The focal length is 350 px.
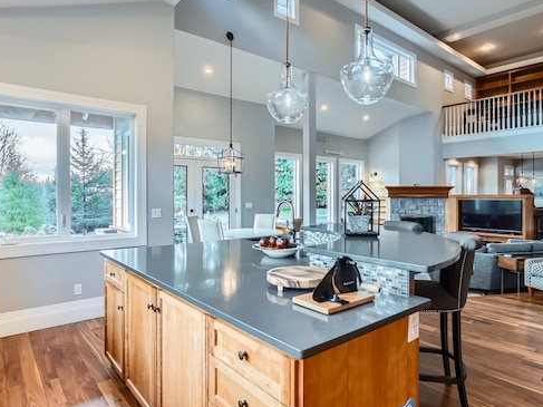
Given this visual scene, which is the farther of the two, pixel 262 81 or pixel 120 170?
pixel 262 81

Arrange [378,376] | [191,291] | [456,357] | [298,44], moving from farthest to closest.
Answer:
[298,44]
[456,357]
[191,291]
[378,376]

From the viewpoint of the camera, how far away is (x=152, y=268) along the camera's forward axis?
2.05 m

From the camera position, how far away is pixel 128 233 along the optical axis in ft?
13.0

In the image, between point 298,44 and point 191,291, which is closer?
point 191,291

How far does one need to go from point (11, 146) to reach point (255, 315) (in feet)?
11.3

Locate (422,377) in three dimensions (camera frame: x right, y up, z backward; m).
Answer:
(0.88, -1.02, -2.04)

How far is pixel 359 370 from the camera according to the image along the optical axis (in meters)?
1.20

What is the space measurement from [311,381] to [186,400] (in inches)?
31.5

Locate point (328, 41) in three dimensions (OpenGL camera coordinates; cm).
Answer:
(106, 301, -635)

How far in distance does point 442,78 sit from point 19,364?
1053cm

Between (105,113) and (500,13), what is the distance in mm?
8661

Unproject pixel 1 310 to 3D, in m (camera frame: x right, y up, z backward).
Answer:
(-2.44, -0.97, -3.21)

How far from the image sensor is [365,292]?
1.49m

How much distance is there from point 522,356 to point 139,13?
16.2 ft

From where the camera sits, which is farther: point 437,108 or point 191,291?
point 437,108

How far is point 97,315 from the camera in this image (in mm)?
3693

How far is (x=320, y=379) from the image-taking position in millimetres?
1071

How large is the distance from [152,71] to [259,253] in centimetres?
263

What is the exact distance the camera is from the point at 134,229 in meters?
3.94

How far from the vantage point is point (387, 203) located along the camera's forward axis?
8965mm

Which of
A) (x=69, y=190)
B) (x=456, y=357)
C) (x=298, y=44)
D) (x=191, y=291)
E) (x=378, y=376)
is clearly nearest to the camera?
(x=378, y=376)

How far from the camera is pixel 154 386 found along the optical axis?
185 cm
